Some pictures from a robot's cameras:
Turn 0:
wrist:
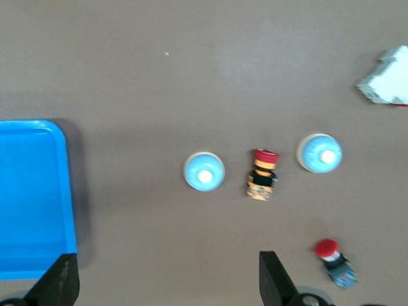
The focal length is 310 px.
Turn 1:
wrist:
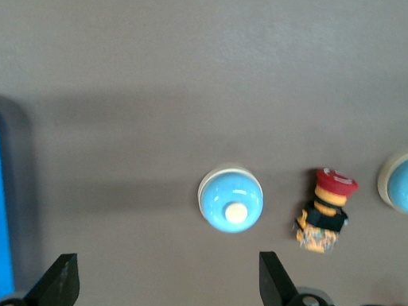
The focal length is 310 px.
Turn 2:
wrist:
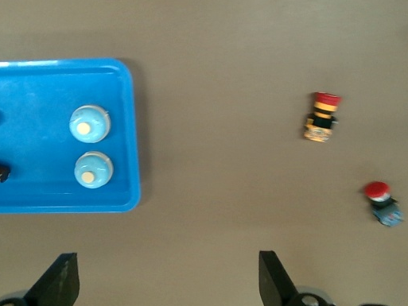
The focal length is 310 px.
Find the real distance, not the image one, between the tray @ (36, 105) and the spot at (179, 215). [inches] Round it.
~13 in
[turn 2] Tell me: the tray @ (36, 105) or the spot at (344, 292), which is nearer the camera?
the tray @ (36, 105)
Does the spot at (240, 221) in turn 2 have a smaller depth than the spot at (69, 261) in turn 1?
no
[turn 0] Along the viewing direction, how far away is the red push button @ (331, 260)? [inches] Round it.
~20 in
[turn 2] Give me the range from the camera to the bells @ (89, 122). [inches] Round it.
~19 in
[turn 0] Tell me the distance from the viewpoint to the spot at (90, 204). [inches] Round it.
~20 in
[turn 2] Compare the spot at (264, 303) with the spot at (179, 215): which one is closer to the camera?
the spot at (264, 303)
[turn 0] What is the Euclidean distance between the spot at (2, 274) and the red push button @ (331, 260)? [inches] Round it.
~22 in
